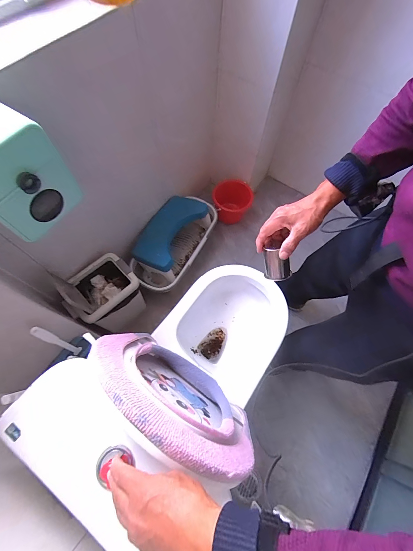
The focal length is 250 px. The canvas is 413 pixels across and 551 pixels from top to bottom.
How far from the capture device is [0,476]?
1.372 ft

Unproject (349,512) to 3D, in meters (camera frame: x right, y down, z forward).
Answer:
(0.530, 0.876, 0.924)

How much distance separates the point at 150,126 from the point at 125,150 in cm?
14.6

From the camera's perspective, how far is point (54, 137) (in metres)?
0.759

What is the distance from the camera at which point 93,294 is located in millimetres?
1021

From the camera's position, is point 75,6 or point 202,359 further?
point 202,359

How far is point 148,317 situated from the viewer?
123.7cm

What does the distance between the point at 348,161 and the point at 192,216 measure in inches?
31.65

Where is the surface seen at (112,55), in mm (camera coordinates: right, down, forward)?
(-245, -572, 648)

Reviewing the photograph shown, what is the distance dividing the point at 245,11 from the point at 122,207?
3.290 ft

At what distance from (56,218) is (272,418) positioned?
1.109 m

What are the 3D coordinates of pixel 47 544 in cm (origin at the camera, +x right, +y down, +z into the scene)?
(-23.4, 39.5, 36.7)

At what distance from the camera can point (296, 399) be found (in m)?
1.137

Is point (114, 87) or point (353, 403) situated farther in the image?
point (353, 403)

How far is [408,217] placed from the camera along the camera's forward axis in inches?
11.98

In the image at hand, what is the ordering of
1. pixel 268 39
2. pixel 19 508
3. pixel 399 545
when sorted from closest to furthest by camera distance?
pixel 399 545, pixel 19 508, pixel 268 39

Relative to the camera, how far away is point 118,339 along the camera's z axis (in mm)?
533

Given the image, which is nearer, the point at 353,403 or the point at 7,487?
the point at 7,487

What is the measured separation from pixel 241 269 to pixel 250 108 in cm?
104.1

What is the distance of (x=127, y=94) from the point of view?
81.8 centimetres

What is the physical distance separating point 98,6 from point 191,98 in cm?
55.9

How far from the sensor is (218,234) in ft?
4.537

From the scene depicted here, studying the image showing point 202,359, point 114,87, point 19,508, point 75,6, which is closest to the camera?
point 19,508
